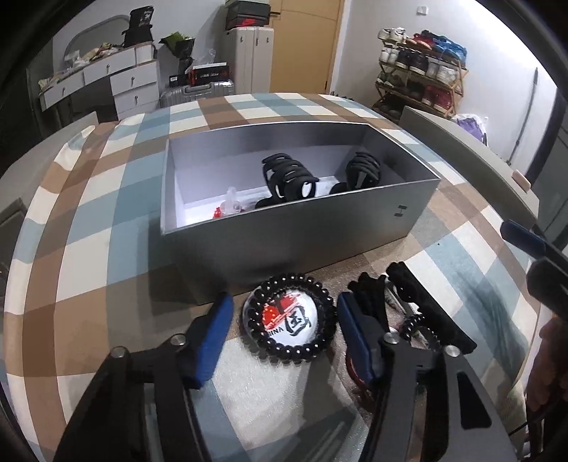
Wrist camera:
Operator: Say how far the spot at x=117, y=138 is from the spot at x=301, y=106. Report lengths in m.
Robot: 0.375 metres
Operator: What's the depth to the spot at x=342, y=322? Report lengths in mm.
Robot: 101 millimetres
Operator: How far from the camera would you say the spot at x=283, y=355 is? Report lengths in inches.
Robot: 4.0 inches
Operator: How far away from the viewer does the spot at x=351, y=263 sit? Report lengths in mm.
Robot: 153 millimetres
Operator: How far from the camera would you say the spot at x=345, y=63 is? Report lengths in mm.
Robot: 1699 millimetres
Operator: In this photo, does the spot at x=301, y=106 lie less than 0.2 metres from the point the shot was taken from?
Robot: No
